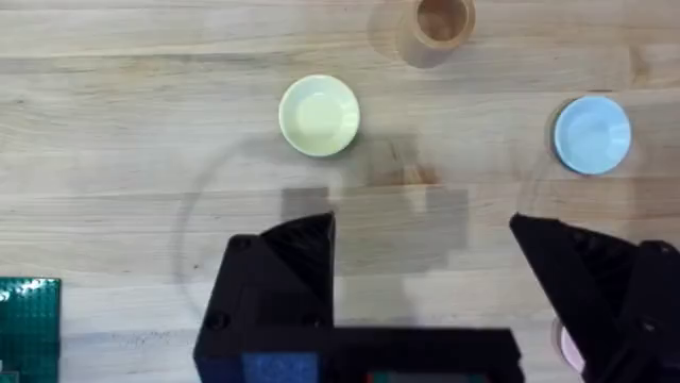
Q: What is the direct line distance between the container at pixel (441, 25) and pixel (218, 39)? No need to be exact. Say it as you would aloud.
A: twenty-two centimetres
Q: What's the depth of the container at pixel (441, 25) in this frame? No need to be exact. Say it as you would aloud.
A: thirty-eight centimetres
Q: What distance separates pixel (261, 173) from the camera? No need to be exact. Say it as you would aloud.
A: thirty-nine centimetres
